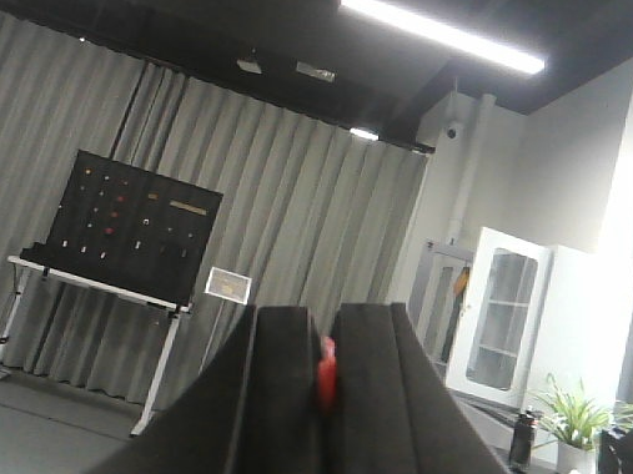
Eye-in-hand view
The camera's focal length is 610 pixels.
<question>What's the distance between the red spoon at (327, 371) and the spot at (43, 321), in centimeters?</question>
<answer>About 461.3 centimeters apart.</answer>
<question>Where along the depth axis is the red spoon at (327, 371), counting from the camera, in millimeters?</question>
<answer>Close to 97 millimeters.</answer>
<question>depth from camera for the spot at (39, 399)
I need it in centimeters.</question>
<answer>That's 388.4 centimeters.</answer>
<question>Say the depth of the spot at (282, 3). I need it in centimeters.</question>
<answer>I'd say 365.3 centimeters.</answer>
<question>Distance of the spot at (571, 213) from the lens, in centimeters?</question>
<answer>It's about 367.5 centimeters away.</answer>
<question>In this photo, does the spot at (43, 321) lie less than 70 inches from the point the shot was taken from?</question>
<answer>No</answer>
